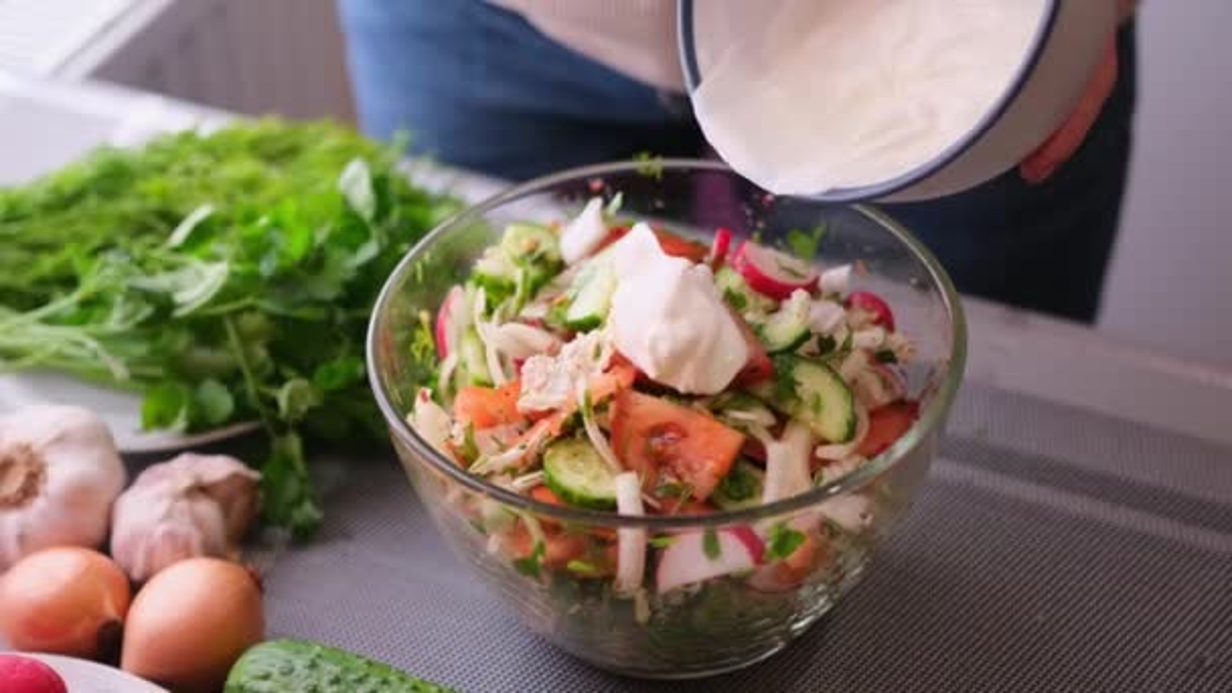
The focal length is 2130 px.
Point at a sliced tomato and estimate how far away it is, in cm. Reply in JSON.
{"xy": [671, 442], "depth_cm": 79.9}
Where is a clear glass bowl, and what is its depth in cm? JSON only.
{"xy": [819, 513], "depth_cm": 76.8}
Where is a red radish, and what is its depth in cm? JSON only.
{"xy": [702, 564], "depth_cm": 76.9}
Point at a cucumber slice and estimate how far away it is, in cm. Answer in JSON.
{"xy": [811, 398], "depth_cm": 81.7}
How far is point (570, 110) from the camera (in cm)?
118.0
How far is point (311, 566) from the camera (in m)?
0.92
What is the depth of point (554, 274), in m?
0.90
